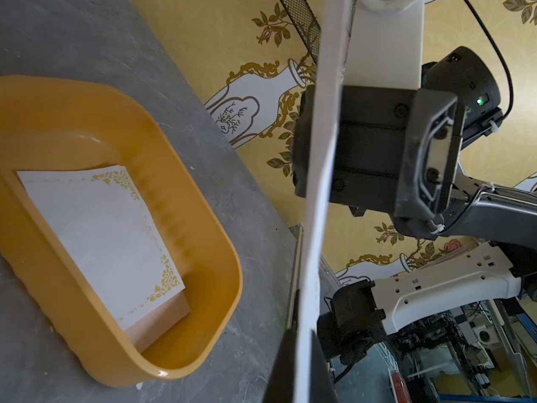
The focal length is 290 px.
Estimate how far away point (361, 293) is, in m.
0.438
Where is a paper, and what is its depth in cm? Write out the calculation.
Location: (92, 207)
Opposite edges: (69, 171), (161, 304)
Apparent size = √((161 - 69)² + (304 - 171)²) = 162 px
True size ≈ 14.4 cm
Depth = focal length · true size / apparent size = 290 · 14.4 / 162 = 25.8 cm
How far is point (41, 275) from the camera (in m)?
0.187
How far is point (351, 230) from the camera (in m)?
0.758
